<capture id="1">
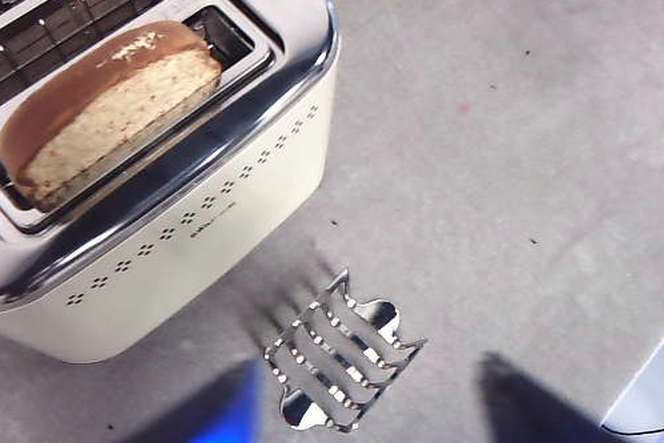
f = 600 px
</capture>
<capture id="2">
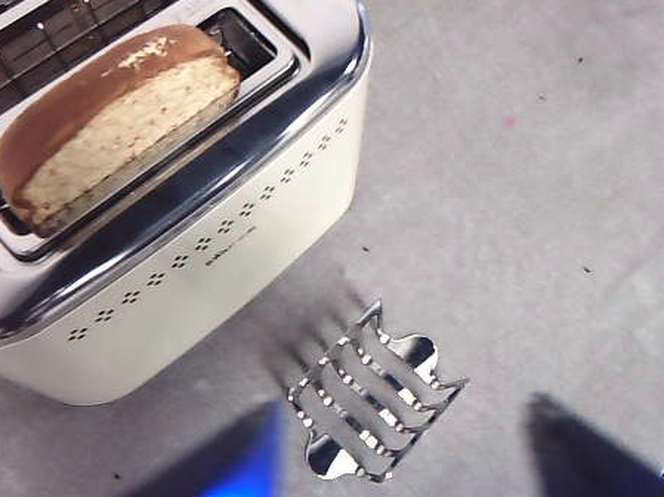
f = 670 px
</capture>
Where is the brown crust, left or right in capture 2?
left
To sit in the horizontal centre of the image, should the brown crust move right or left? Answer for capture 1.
right
